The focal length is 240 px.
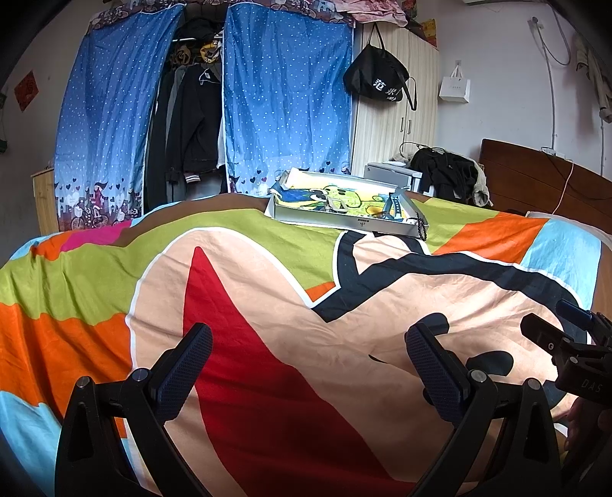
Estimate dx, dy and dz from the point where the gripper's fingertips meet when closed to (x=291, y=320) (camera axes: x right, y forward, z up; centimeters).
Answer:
(-2.2, 18.8, -5.3)

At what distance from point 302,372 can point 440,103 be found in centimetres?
190.9

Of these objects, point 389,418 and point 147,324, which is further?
point 147,324

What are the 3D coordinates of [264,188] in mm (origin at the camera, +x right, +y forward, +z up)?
(-215, 1131, 347)

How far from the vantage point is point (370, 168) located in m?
1.25

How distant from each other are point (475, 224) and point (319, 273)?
0.47 metres

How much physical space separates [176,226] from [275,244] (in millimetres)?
195

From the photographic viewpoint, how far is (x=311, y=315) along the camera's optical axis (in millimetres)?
335

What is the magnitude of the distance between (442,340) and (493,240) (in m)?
0.36

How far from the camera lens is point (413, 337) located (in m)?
0.10

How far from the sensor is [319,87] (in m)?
0.97

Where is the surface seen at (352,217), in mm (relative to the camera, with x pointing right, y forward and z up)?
(91, 469, 82)

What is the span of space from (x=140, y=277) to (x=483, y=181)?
136.8 cm

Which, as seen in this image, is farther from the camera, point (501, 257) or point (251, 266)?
point (501, 257)

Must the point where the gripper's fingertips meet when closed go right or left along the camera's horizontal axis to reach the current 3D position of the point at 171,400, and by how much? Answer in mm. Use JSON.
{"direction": "left", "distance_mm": 49}

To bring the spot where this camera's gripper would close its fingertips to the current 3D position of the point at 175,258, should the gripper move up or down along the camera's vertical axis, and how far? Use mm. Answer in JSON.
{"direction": "up", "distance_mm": 34}

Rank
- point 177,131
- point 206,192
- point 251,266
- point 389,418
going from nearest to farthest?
1. point 389,418
2. point 251,266
3. point 177,131
4. point 206,192

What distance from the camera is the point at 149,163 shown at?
85.4 centimetres

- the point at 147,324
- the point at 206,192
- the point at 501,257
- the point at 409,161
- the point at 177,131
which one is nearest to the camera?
the point at 147,324

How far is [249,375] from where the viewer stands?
221 millimetres

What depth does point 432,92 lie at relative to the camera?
1.19 meters

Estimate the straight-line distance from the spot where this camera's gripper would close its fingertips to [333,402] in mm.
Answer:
129

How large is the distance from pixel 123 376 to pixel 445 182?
1247 millimetres

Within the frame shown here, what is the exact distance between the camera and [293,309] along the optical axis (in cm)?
33.6

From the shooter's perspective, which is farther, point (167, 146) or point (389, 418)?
point (167, 146)

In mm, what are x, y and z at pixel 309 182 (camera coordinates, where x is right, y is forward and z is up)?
(5, 656, 218)

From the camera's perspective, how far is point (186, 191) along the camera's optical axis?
1115 millimetres
